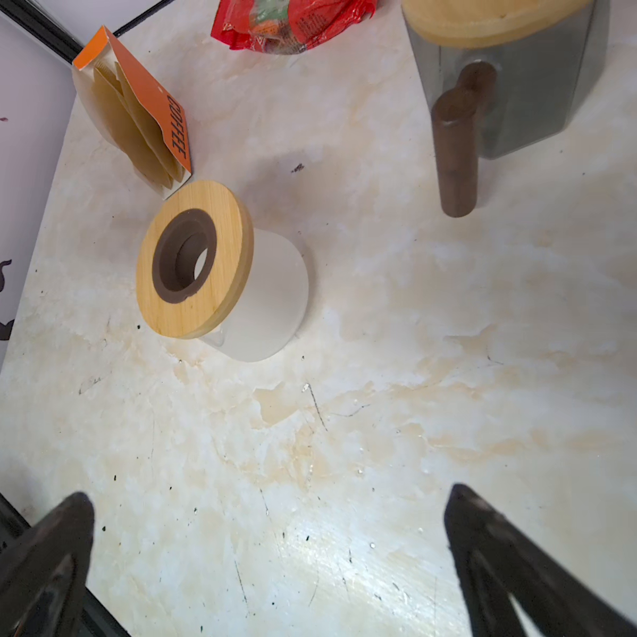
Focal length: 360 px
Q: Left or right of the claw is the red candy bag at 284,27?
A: Right.
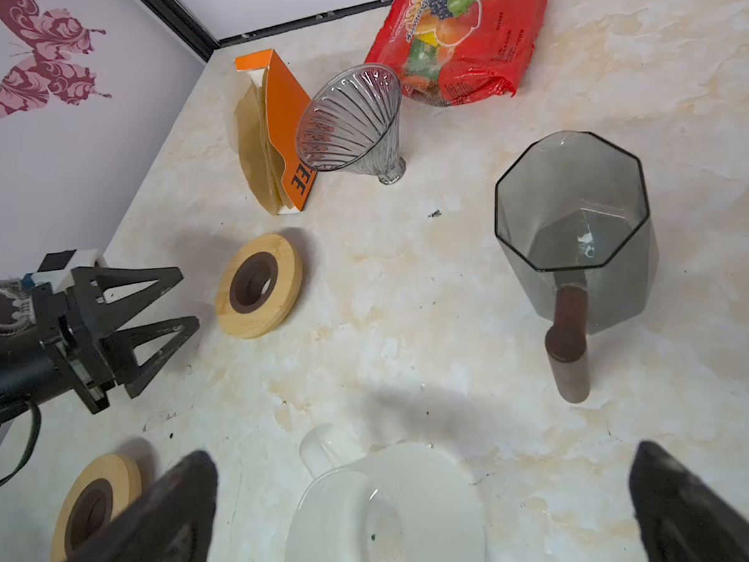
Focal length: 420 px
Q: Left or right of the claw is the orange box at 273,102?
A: Left.
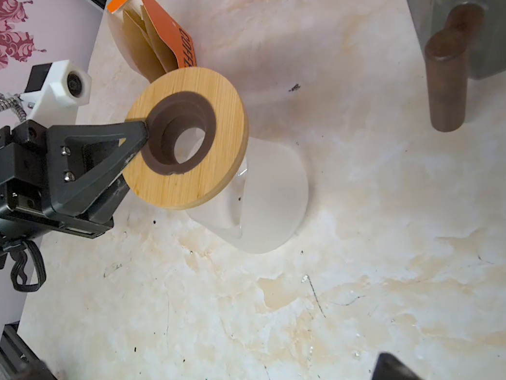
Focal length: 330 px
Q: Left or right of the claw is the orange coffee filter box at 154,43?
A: Left.
